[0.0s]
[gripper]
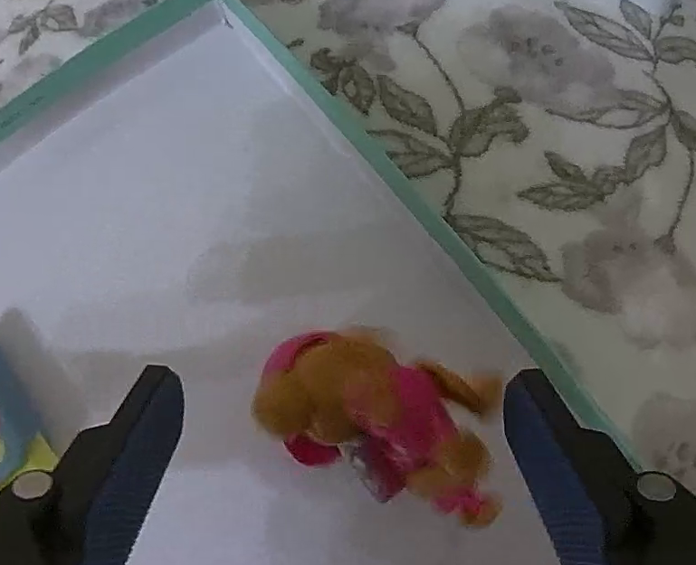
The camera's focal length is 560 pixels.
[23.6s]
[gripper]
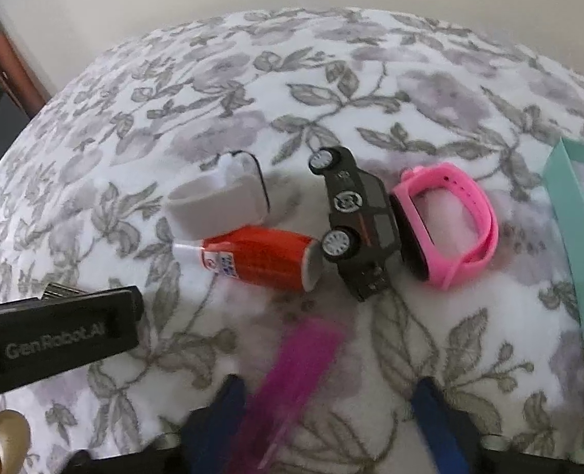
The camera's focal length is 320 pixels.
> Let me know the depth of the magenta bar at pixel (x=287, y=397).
That's 10.9 cm.
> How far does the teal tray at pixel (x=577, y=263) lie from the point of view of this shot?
10.7 cm, roughly.
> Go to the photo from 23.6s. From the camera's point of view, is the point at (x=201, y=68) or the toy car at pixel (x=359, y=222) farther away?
Farther: the point at (x=201, y=68)
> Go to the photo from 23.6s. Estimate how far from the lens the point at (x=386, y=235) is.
It's roughly 11.2 cm from the lens.
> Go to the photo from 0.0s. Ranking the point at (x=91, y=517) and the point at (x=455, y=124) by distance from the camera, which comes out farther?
The point at (x=455, y=124), by depth.
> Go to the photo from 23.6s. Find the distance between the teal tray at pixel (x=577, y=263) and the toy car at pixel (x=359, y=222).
Best guess: 11.4 cm.
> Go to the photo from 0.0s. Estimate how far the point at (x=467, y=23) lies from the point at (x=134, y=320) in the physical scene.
They're about 20.1 cm apart.
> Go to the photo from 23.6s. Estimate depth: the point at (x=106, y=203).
Depth: 20.6 cm.
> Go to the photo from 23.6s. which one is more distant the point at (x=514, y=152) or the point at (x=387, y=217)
It would be the point at (x=514, y=152).
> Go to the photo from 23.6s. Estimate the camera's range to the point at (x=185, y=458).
I'd estimate 6.4 cm.
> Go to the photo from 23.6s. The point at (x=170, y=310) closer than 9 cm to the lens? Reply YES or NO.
NO
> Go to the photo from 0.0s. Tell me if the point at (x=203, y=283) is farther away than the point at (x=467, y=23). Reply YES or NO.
NO
